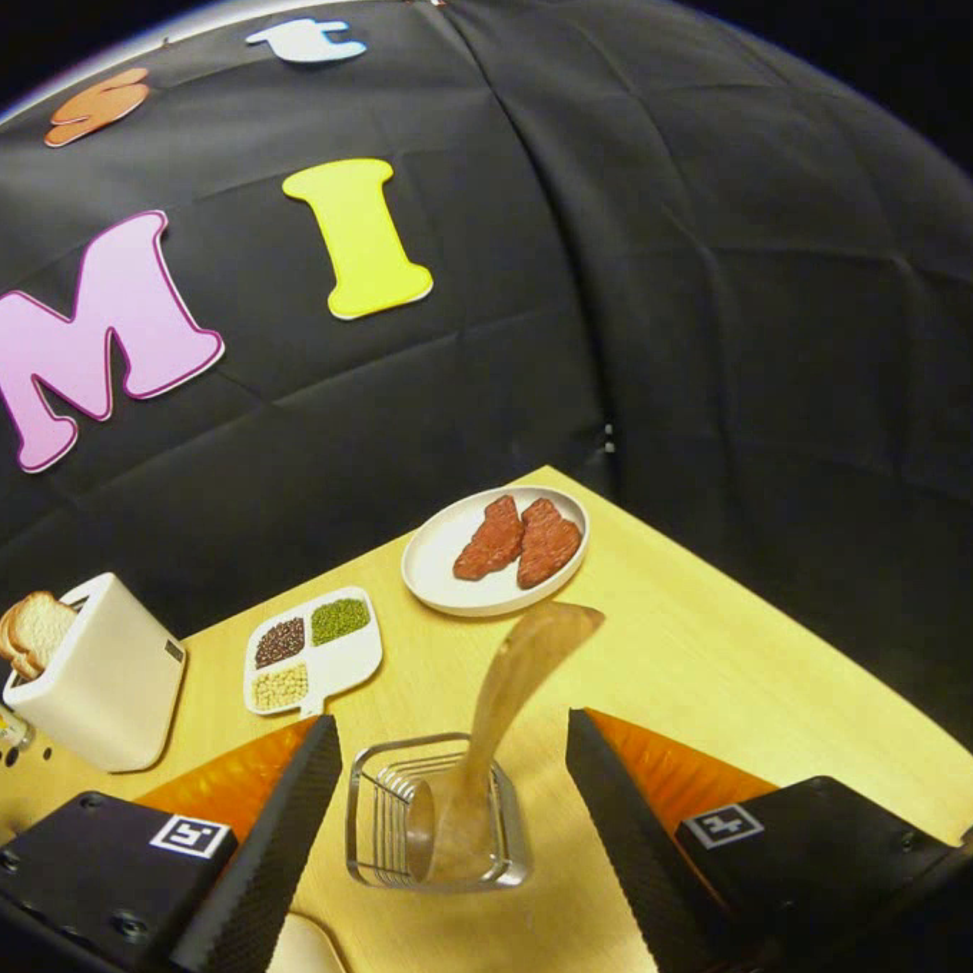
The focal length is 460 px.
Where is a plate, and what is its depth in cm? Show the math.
Position in the image: (444, 575)
Opposite edges: (407, 586), (588, 518)
Span in the image = √((588 − 407)² + (586 − 518)²) = 193 px
True span ≈ 19.5 cm
Distance from the camera = focal length × true span / span in the image = 460 × 19.5 / 193 = 46.5 cm
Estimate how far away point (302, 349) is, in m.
0.55
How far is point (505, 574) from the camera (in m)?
0.43
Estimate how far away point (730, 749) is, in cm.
20.8
